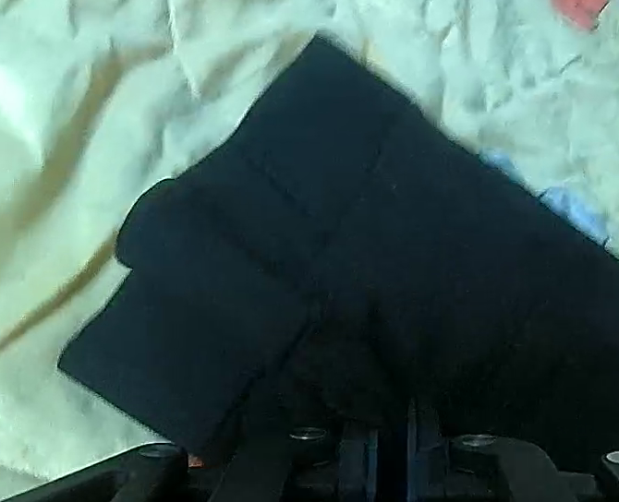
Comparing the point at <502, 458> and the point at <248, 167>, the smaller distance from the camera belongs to the point at <502, 458>.
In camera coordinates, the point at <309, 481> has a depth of 0.096 m.
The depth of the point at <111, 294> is 0.167 m.
